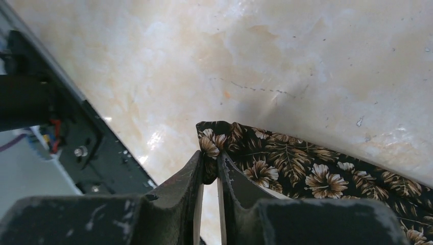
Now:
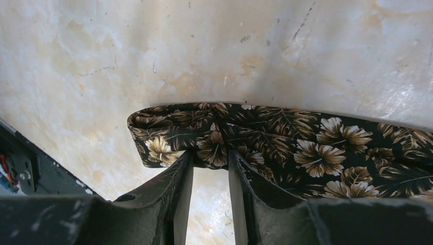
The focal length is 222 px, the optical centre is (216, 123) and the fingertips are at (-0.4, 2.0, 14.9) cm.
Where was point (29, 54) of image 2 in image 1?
[164, 32]
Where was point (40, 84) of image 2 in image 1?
[159, 68]
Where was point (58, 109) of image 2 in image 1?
[171, 104]
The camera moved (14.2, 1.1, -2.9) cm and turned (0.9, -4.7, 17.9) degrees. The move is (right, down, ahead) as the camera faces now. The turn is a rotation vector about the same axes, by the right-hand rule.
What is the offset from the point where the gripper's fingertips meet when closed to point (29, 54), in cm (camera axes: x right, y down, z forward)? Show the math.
Same point in image 1: (164, 32)
Lens distortion: small
With the camera's turn undone = (164, 32) rotated by (-0.9, 4.7, -17.9) degrees = (159, 55)
Shift in x = 159 − 29 = 130 px
Pixels from centre = 159 − 216 = -57 px
Depth = (focal length × move right − pixels from centre × move ahead) / shift = (222 × 14.2 − (-57) × (-2.9)) / 130 = (3152.4 − 165.3) / 130 = 2987.1 / 130 = 23.0 cm
Right of the camera ≈ -19.8 cm
Down from the camera ≈ -7.3 cm
Offset = (right, down, depth) − fingertips = (-19.8, -7.3, 23.0) − (-0.4, 2.0, 14.9) = (-19.4, -9.3, 8.1) cm
Between the fingers? no
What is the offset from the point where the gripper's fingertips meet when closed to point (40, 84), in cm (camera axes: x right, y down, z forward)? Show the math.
Same point in image 1: (159, 68)
Lens distortion: small
With the camera's turn undone = (159, 68) rotated by (-0.9, 4.7, -17.9) degrees = (165, 90)
Shift in x = 165 − 40 = 125 px
Pixels from centre = 165 − 216 = -51 px
Depth = (focal length × move right − pixels from centre × move ahead) / shift = (222 × 14.2 − (-51) × (-2.9)) / 125 = (3152.4 − 147.9) / 125 = 3004.5 / 125 = 24.0 cm
Right of the camera ≈ -19.4 cm
Down from the camera ≈ -4.3 cm
Offset = (right, down, depth) − fingertips = (-19.4, -4.3, 24.0) − (-0.4, 2.0, 14.9) = (-19.0, -6.3, 9.1) cm
Between the fingers? no
